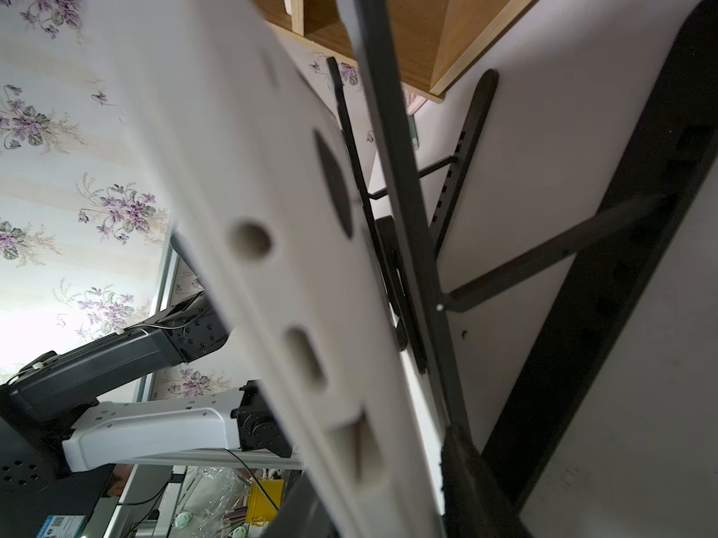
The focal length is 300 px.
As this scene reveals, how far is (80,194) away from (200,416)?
1.812 feet

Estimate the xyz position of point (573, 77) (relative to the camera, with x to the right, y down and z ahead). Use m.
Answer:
(0.108, -0.090, 0.141)

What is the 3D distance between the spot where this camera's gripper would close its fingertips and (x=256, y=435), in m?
0.377

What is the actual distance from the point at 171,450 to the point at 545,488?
0.453 m

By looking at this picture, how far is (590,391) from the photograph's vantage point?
106 mm

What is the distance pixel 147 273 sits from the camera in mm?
716

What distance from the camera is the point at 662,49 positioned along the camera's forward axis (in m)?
0.101

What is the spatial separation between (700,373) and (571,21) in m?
0.168

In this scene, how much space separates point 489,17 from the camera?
0.227 meters

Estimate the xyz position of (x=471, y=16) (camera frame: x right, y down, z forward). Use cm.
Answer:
(10.2, -21.1, 26.0)

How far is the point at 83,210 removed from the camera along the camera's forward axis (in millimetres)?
682

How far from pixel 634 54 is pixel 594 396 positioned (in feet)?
0.422

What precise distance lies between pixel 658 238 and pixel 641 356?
0.037 meters

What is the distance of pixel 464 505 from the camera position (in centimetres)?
6.5

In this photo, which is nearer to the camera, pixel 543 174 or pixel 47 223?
pixel 543 174

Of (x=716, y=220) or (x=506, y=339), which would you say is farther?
(x=506, y=339)

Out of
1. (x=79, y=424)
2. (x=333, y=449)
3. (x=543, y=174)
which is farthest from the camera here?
(x=79, y=424)

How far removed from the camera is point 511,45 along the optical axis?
201 millimetres

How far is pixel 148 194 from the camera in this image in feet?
2.295

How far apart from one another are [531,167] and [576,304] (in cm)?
8.1

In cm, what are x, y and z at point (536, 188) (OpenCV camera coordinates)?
(9.6, -4.0, 15.4)

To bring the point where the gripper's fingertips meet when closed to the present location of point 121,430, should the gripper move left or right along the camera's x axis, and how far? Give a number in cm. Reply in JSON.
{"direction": "left", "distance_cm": 29.8}

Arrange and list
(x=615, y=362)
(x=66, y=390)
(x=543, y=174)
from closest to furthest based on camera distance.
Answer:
1. (x=615, y=362)
2. (x=543, y=174)
3. (x=66, y=390)

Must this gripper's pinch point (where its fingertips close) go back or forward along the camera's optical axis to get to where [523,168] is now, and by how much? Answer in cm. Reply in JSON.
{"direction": "forward", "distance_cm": 7.3}

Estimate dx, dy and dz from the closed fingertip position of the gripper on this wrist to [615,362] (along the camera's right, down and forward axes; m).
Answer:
(0.082, -0.019, 0.004)

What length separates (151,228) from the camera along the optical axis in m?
0.707
